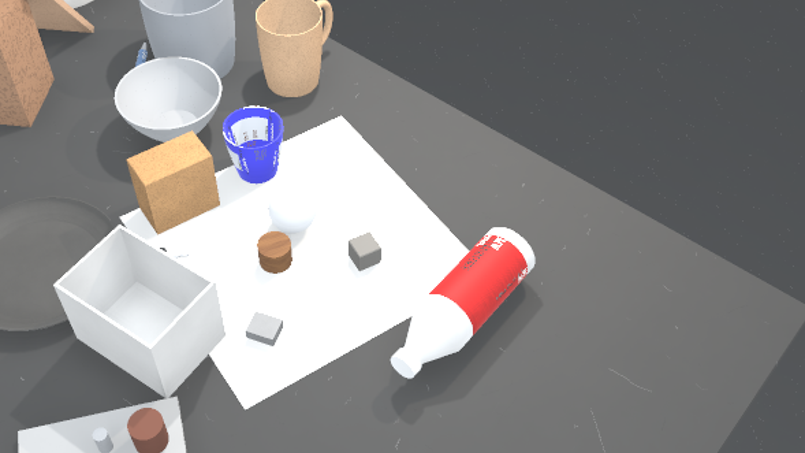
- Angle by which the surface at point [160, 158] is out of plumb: 90 degrees
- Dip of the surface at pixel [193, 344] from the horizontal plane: 90 degrees
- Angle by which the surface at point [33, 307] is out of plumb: 90 degrees
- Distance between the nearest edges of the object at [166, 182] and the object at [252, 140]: 3 centimeters
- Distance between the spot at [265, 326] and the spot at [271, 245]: 10 centimeters
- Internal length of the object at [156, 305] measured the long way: 13 centimeters
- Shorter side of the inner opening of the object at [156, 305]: 9 centimeters
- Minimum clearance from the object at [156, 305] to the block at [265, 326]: 2 centimeters
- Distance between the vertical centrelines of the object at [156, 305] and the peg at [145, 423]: 13 centimeters
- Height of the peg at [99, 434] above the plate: 3 centimeters
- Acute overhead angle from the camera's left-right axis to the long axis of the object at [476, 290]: 52 degrees
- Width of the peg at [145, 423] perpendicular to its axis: 3 centimeters
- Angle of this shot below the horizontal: 50 degrees
